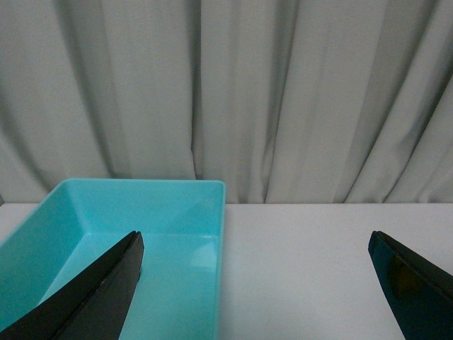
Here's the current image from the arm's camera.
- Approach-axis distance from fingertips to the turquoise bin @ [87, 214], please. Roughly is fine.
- 28 cm
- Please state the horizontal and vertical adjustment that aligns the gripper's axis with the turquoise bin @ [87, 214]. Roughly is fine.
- left: 23 cm; down: 21 cm
